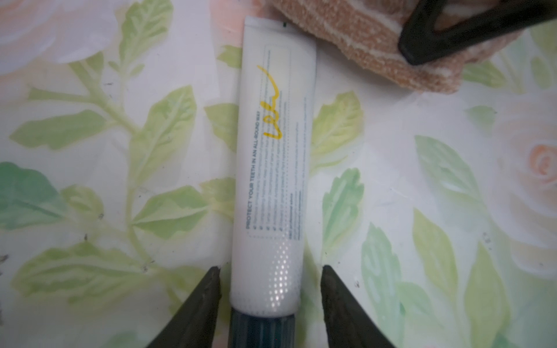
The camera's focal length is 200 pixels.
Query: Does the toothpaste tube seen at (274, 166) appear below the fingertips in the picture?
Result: no
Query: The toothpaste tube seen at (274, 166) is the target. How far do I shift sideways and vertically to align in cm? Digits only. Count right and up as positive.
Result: (+0.0, +4.6)
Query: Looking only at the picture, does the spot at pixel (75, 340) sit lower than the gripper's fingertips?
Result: yes
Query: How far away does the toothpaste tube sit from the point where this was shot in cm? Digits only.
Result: 9.5
